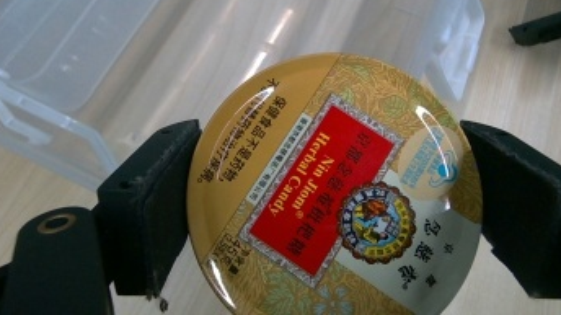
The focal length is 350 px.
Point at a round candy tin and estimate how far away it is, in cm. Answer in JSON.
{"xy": [336, 191], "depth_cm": 7.8}
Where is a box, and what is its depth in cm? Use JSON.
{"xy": [119, 18], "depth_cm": 28.7}
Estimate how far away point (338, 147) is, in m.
0.08
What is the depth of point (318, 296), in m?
0.07
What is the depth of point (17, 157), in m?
0.25
